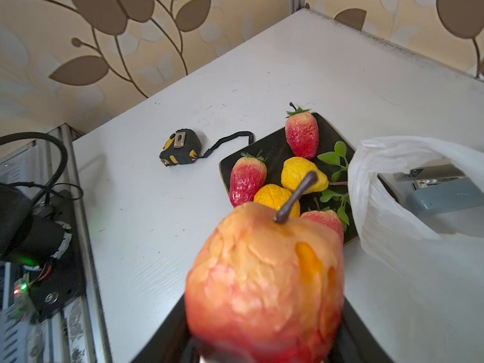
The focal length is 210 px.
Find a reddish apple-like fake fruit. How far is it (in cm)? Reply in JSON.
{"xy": [264, 289], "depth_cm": 5.8}
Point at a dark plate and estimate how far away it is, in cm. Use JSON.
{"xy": [272, 145], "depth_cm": 37.4}
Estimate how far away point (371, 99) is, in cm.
41.2
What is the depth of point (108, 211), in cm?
37.7
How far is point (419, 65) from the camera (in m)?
0.438
